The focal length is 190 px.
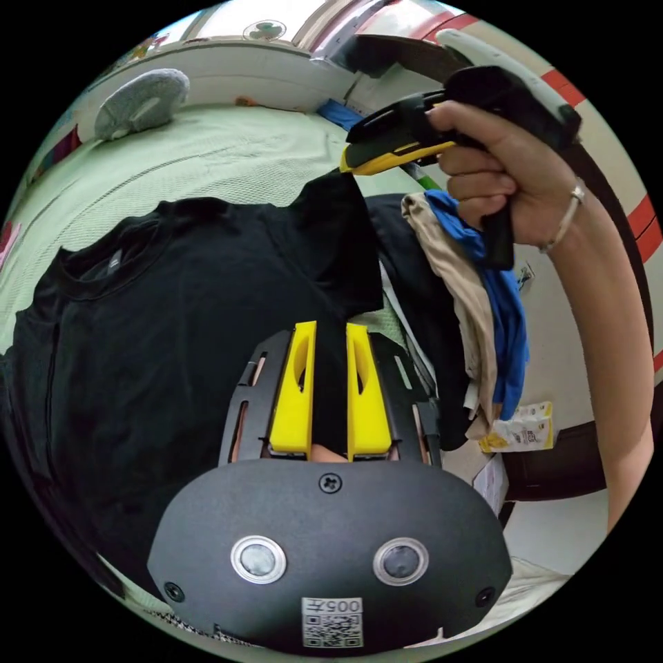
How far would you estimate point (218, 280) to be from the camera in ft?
0.550

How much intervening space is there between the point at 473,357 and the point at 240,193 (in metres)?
0.373

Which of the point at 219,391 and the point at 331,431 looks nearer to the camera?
the point at 219,391

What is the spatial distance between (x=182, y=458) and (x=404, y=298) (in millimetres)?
282

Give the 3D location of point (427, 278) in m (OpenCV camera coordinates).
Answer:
(0.108, -0.068, 0.206)

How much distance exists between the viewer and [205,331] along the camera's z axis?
0.150 m

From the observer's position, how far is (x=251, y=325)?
6.62 inches

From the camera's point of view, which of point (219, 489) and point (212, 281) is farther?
point (212, 281)

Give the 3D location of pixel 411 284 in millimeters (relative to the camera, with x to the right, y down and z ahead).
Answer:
(90, -62, 214)

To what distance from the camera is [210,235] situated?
17.7 centimetres

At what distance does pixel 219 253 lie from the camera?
0.579ft

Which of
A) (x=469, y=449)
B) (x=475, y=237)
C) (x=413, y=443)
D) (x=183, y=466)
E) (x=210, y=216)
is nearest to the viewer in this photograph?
(x=413, y=443)

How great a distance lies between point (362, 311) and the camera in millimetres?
216

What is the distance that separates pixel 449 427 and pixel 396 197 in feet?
1.040

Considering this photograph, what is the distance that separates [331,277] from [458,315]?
14.8 centimetres

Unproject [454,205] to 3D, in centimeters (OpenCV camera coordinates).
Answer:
(13.1, -14.4, 16.0)

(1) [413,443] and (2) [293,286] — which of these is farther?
(2) [293,286]

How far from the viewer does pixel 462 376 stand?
20.0 cm

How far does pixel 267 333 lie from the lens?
0.171 m

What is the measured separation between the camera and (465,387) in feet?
0.658

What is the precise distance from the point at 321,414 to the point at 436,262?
19.4 cm

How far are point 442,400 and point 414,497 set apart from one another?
0.193m

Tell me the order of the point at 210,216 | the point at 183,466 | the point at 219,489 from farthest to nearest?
the point at 210,216 > the point at 183,466 > the point at 219,489
